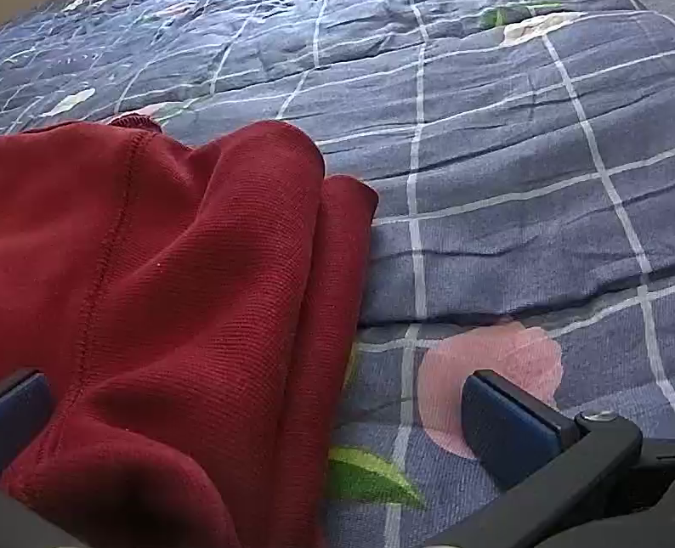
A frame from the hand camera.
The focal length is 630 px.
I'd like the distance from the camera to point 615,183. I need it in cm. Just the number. 19.8
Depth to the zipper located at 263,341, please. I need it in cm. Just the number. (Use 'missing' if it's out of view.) missing
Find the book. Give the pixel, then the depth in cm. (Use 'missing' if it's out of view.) missing
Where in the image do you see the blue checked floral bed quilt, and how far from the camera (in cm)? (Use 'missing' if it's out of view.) 589,170, 20.7 centimetres
